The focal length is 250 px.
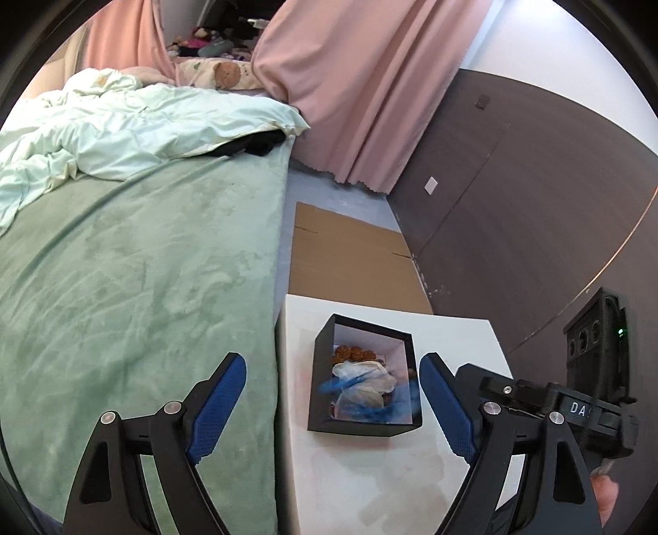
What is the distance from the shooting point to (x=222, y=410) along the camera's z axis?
0.083 meters

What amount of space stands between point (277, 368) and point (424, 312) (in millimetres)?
950

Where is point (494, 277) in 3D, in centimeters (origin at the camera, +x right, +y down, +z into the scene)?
(61.8, -3.2, 81.4)

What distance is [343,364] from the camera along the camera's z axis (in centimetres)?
26.7

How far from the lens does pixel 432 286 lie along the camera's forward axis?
1160 mm

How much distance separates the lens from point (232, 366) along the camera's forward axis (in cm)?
9.8

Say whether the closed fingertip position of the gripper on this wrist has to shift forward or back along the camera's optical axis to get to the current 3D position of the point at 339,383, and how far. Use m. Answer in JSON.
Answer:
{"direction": "forward", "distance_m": 0.107}

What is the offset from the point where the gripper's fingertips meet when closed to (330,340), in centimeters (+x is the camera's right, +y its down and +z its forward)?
(-0.1, 1.8, 11.4)

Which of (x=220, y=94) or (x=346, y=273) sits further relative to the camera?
(x=346, y=273)

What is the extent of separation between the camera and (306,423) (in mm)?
229

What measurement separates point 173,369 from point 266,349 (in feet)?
0.355

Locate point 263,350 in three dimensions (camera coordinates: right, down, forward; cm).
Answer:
(-7.6, 7.3, 27.3)

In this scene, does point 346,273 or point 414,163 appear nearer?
point 346,273

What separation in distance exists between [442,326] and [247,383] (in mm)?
326

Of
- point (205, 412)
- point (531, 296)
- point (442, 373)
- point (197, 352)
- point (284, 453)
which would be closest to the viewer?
point (205, 412)

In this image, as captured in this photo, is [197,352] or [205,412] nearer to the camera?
[205,412]

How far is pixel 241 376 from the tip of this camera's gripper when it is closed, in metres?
0.049

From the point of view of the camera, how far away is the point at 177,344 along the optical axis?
229 millimetres

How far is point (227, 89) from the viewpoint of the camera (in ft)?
3.571

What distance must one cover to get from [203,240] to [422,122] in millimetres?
1548

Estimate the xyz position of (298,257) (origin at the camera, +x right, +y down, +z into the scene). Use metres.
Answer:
(-0.135, -0.117, 1.033)

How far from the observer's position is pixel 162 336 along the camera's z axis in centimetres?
22.5

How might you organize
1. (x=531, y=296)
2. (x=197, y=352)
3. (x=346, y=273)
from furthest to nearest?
(x=346, y=273) > (x=531, y=296) > (x=197, y=352)

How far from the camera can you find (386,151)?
142.0cm

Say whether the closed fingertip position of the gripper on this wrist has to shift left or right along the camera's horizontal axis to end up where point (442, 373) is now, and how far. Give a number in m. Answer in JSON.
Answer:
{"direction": "right", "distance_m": 0.045}

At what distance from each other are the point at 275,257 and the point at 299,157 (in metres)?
1.323

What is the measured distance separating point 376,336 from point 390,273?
948 millimetres
